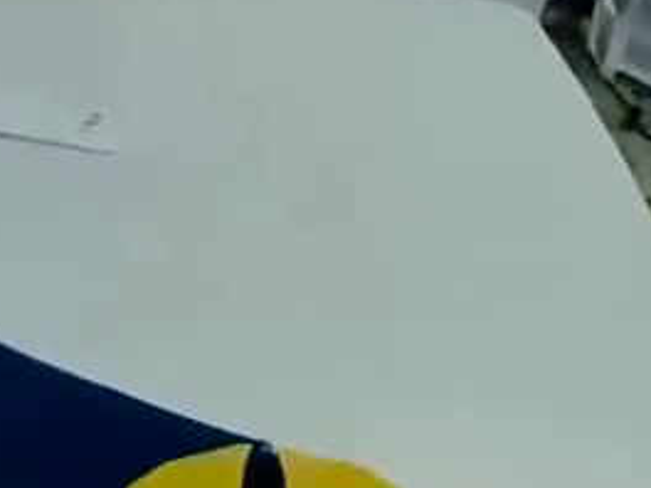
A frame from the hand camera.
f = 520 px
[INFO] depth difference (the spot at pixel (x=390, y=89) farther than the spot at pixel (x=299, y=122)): 0.066 m.
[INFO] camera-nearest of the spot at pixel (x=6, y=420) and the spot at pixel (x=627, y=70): The spot at pixel (x=6, y=420).
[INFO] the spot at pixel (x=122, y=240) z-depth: 0.294 m.
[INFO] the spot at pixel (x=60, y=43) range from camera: 0.480 m.
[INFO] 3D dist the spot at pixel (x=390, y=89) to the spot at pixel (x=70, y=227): 0.318 m.
